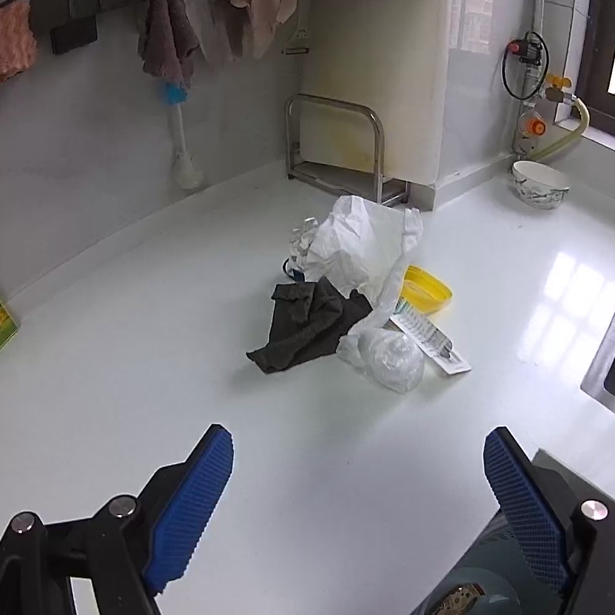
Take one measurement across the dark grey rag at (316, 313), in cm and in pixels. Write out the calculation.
Physical size: about 8.7 cm
Opposite edges: (294, 365), (330, 283)
Size in pixels = sqrt((330 - 294)^2 + (365 - 283)^2) = 90 px
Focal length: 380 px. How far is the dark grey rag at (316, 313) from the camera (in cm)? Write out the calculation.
Depth = focal length * physical size / size in pixels = 380 * 8.7 / 90 = 36.7 cm
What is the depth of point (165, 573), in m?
0.062
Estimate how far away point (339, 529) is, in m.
0.263
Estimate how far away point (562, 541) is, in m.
0.065
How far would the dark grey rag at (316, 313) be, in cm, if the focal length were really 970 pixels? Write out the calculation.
Depth = focal length * physical size / size in pixels = 970 * 8.7 / 90 = 93.8 cm
